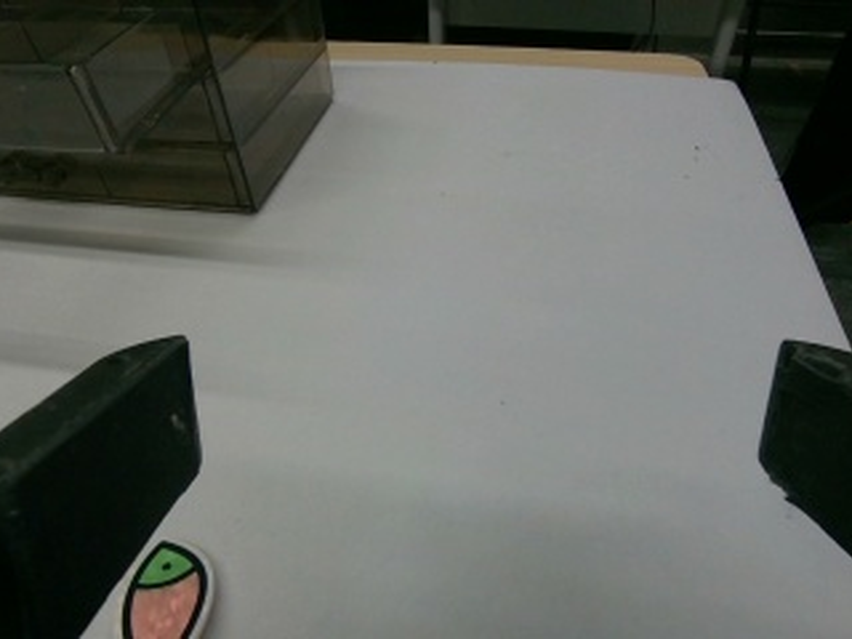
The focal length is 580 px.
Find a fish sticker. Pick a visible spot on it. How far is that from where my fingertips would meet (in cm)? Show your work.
Where the fingertips would meet: pixel (470, 352), depth ≈ 11.2 cm
Fish sticker: pixel (169, 595), depth ≈ 15.4 cm
Ahead = object depth - fingertip depth = 15.4 - 11.2 = 4.2 cm
Right of the fingertips ≈ -7.7 cm
Down from the fingertips ≈ 6.7 cm
Distance = √(ahead² + right² + down²) = √(4.2² + (-7.7)² + 6.7²) = 11.0 cm
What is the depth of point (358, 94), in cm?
38.1
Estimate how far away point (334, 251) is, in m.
0.265
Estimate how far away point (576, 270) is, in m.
0.249
